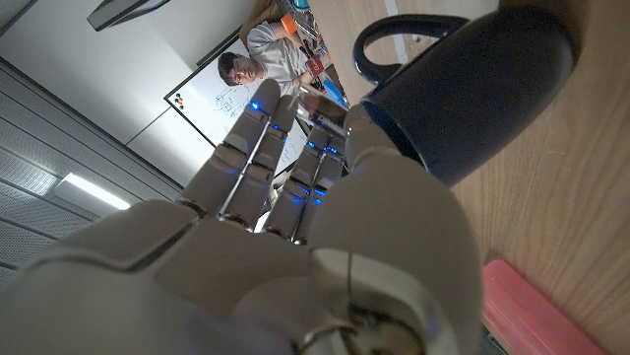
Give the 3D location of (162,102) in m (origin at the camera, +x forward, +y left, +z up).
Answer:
(1.959, 1.325, 0.668)

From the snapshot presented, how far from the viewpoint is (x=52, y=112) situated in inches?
62.63

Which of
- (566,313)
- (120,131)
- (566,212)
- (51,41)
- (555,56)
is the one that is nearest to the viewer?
(555,56)

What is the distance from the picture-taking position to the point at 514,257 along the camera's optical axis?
29.8 cm

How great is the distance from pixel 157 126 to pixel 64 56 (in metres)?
0.684

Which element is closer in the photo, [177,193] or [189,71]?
[189,71]

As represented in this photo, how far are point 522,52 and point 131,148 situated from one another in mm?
2635

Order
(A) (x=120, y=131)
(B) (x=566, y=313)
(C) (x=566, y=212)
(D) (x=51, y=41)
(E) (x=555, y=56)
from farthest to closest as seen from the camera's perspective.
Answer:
(A) (x=120, y=131) > (D) (x=51, y=41) > (B) (x=566, y=313) > (C) (x=566, y=212) > (E) (x=555, y=56)

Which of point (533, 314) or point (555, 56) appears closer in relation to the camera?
point (555, 56)

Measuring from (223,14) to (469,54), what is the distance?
7.333 ft

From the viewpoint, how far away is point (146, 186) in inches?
76.52

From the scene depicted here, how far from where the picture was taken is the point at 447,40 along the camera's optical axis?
13.3cm

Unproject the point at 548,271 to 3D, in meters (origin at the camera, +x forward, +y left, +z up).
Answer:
(0.253, -0.276, -0.095)

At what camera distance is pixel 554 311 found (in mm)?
278

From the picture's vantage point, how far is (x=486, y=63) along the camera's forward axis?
11.8cm

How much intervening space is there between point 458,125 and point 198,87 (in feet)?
6.625

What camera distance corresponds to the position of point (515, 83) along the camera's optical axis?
0.388 feet

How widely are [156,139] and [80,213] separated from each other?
88.8 cm

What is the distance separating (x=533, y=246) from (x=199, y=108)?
207.7 cm

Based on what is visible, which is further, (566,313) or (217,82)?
(217,82)

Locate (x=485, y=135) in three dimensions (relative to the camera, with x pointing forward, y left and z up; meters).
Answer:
(0.123, -0.099, 0.025)

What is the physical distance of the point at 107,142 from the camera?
1853 millimetres

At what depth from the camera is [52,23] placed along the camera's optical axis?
4.927ft
